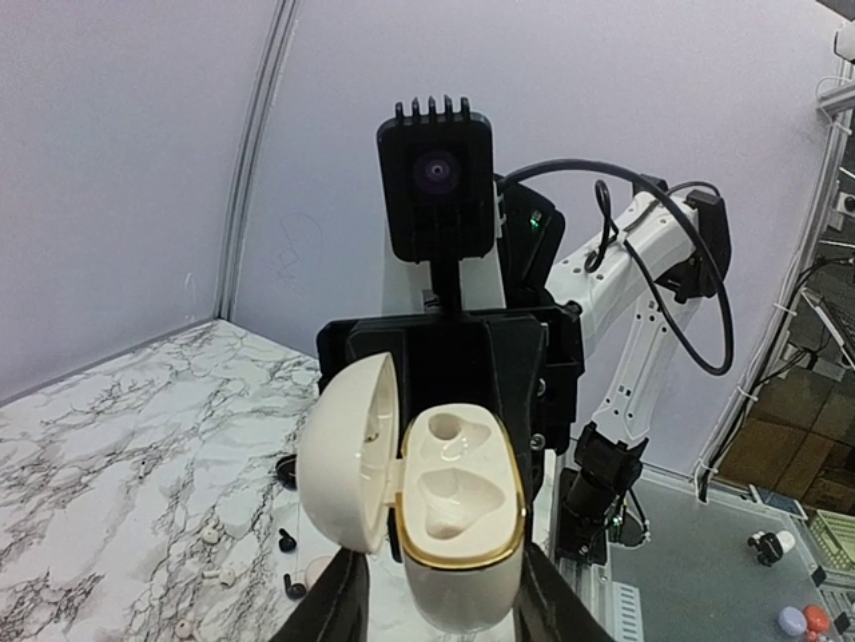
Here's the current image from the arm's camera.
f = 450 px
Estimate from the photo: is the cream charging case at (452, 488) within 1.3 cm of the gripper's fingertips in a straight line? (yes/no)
no

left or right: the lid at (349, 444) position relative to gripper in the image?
left

